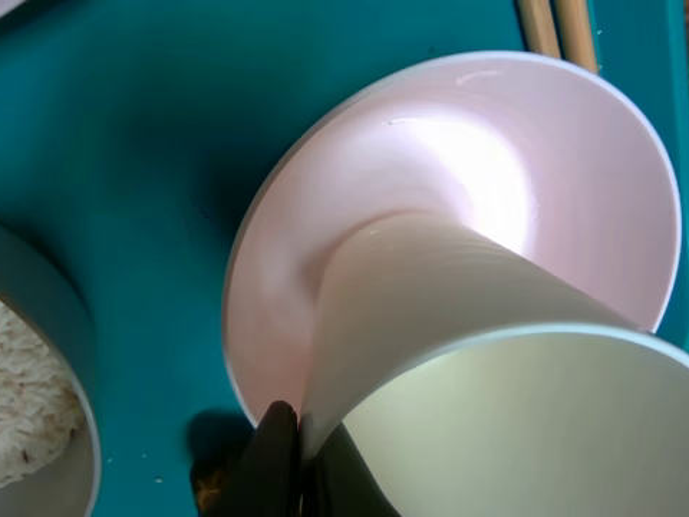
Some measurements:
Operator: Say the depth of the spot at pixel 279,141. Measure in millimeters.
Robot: 139 millimeters
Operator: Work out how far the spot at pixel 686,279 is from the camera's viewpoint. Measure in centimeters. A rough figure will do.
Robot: 18 centimeters
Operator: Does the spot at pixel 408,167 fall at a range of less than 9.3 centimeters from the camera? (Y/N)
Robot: N
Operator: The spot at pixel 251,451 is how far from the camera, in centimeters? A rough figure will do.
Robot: 7 centimeters
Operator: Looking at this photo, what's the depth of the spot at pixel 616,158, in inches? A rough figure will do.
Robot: 5 inches
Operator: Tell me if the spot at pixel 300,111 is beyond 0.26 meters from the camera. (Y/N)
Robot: N
